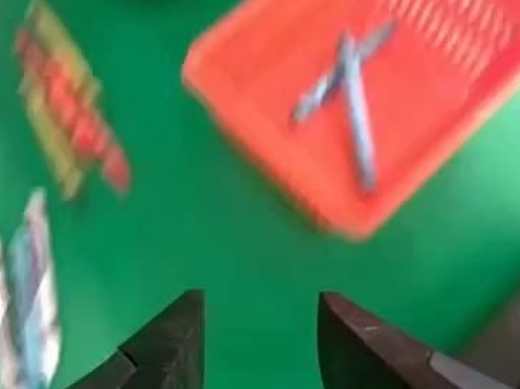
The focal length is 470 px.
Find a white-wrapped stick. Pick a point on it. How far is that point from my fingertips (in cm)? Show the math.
Where the fingertips would meet: pixel (271, 316), depth ≈ 10.9 cm
White-wrapped stick: pixel (34, 214), depth ≈ 24.9 cm
Forward = object depth - fingertip depth = 24.9 - 10.9 = 14.0 cm
Right of the fingertips ≈ -11.4 cm
Down from the fingertips ≈ -3.1 cm
Straight-line distance = √(forward² + right² + down²) = √(14.0² + (-11.4)² + (-3.1)²) = 18.3 cm
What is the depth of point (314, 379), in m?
0.23
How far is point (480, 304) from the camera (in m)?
0.24
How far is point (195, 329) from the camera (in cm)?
8.5
